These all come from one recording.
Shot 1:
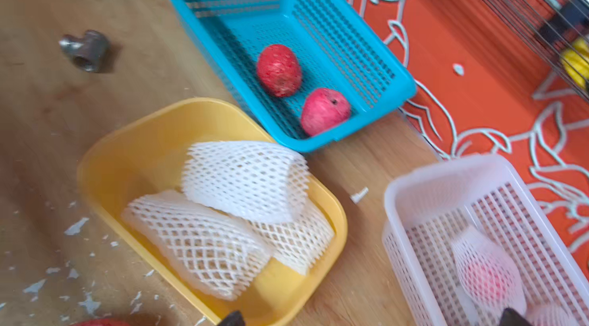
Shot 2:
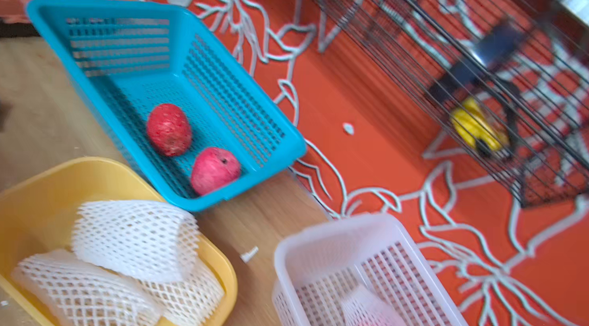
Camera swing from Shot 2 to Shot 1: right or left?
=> Left
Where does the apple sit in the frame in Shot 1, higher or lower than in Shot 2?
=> Higher
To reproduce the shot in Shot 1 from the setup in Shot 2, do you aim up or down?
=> Down
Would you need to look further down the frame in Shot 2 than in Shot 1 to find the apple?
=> Yes
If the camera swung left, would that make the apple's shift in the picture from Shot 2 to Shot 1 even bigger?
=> Yes
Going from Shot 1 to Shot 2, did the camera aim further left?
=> No
